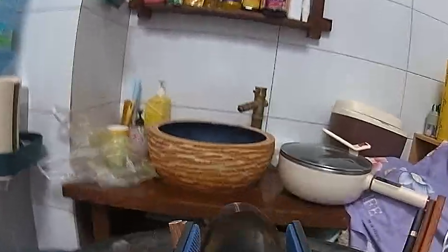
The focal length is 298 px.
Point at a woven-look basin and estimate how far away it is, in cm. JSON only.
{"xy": [212, 152], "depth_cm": 73.7}
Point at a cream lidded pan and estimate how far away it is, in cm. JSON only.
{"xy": [325, 178], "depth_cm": 75.7}
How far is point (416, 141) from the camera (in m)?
1.214
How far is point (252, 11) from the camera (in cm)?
98.8
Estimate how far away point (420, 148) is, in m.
1.182
